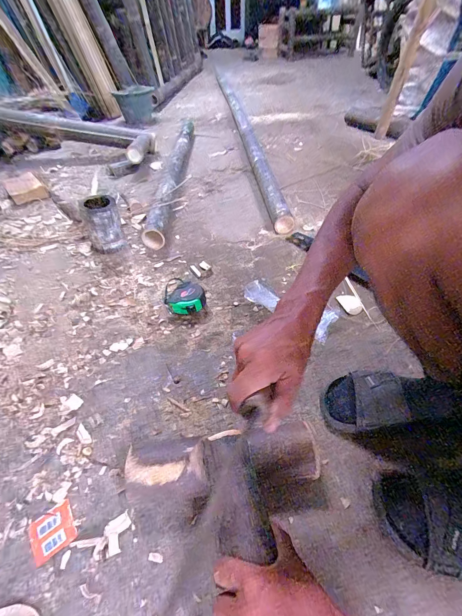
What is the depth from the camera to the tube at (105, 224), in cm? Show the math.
Edge pixels: (94, 195), (110, 253)
Actual size across the view ≈ 17.2 cm
Apparent size = √((110 - 94)² + (253 - 195)²) = 60 px
Focal length ≈ 290 px
Depth = focal length · actual size / apparent size = 290 · 17.2 / 60 = 83.1 cm
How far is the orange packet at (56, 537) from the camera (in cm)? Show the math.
Edge pixels: (67, 499), (36, 567)
Actual size across the view ≈ 10.4 cm
Apparent size = √((67 - 36)² + (567 - 499)²) = 75 px
Depth = focal length · actual size / apparent size = 290 · 10.4 / 75 = 40.2 cm
